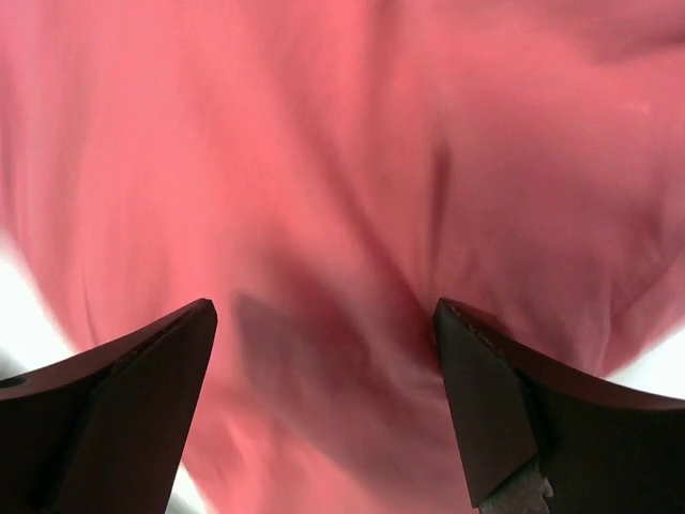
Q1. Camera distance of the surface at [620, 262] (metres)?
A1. Roughly 0.117 m from the viewpoint.

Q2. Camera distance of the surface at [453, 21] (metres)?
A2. Roughly 0.114 m from the viewpoint.

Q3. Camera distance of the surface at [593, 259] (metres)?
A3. Roughly 0.120 m from the viewpoint.

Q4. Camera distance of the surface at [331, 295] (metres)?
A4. Roughly 0.152 m from the viewpoint.

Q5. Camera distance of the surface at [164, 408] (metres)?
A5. Roughly 0.107 m from the viewpoint.

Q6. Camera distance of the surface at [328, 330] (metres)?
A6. Roughly 0.158 m from the viewpoint.

